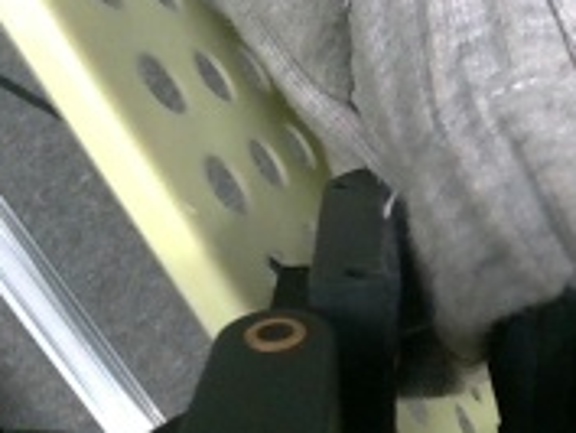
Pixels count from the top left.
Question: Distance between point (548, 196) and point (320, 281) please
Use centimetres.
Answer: 3.0 cm

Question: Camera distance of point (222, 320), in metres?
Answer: 0.082 m

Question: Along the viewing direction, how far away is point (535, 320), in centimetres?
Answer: 8.5 cm

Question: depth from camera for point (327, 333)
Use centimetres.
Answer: 7.8 cm

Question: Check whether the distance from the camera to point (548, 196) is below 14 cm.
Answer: Yes

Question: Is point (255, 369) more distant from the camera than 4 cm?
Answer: Yes

